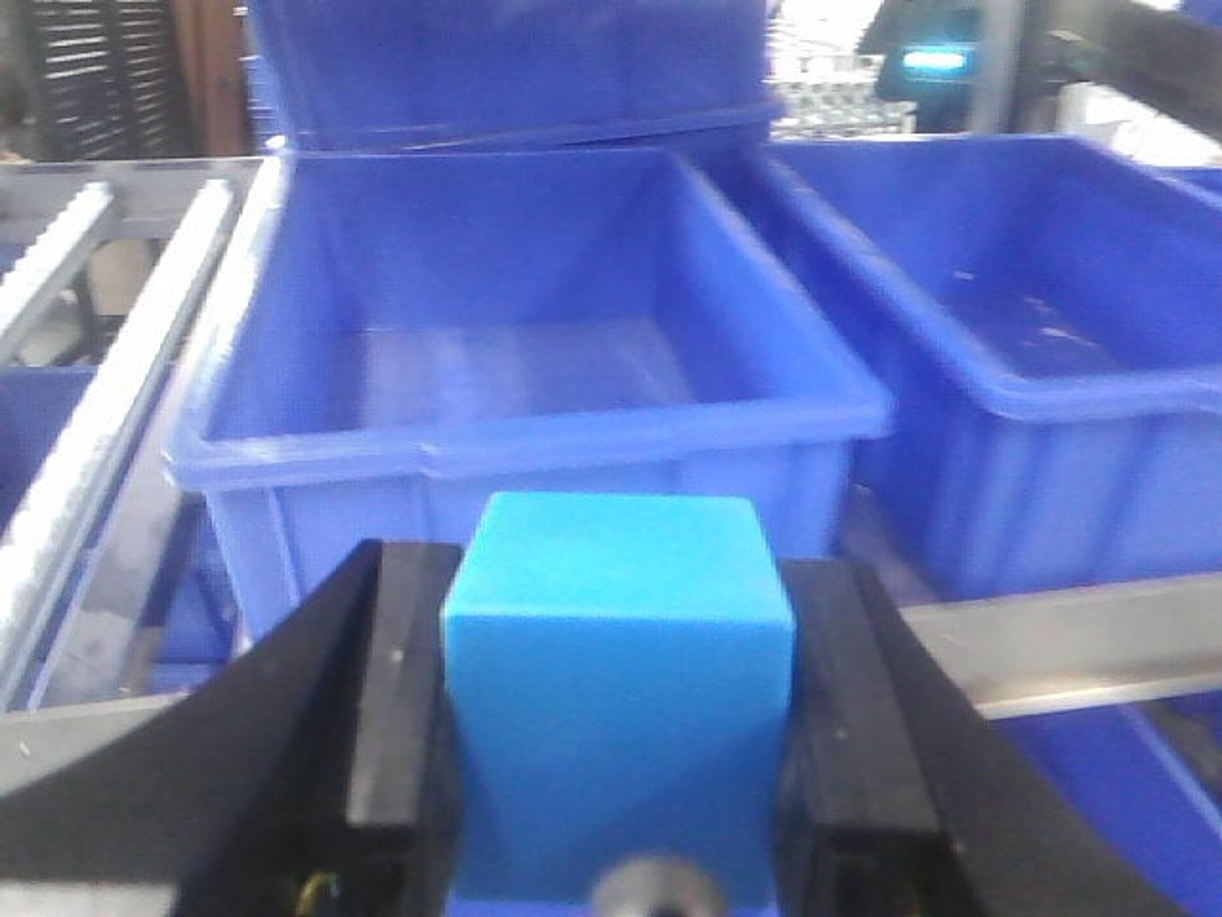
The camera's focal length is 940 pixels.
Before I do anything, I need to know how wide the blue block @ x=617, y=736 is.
3.4 cm.
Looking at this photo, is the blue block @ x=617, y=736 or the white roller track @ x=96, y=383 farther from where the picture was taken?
The white roller track.
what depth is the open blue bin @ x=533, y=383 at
82.9 cm.
